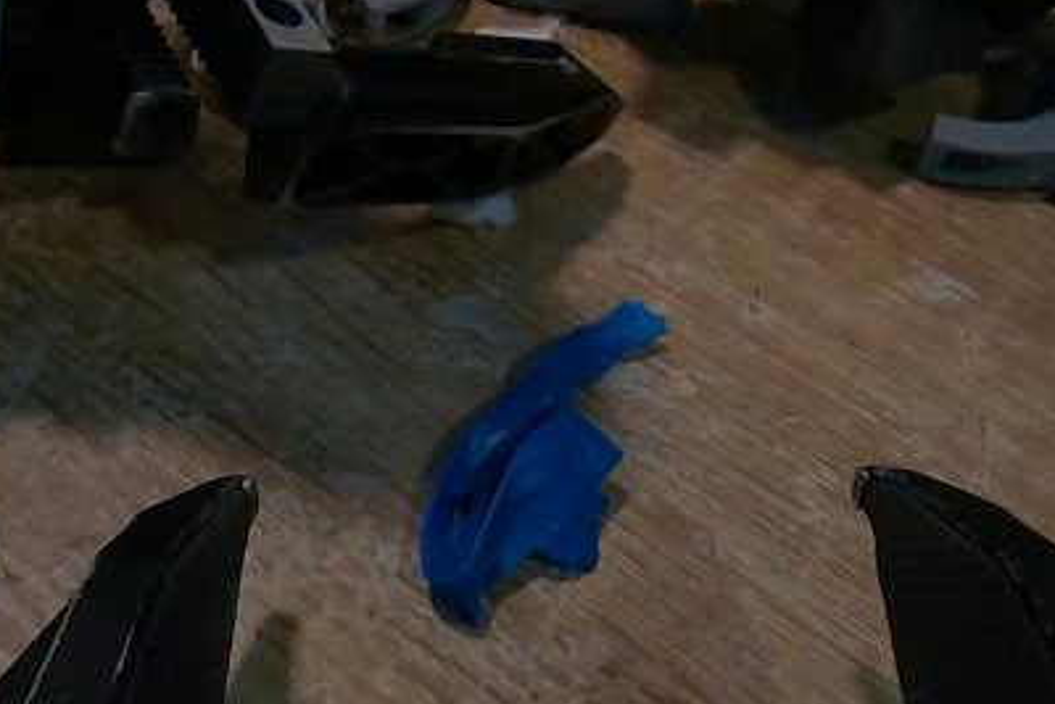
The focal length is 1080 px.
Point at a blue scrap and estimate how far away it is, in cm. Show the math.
Position in the image: (523, 457)
Edges: (454, 435), (608, 481)
Span in the image = sqrt((608 - 454)^2 + (481 - 435)^2) = 161 px
True span ≈ 2.4 cm
Distance from the camera = focal length * true span / span in the image = 1080 * 2.4 / 161 = 16.1 cm
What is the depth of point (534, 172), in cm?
20.5
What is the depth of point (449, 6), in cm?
24.2
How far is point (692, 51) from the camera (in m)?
0.259
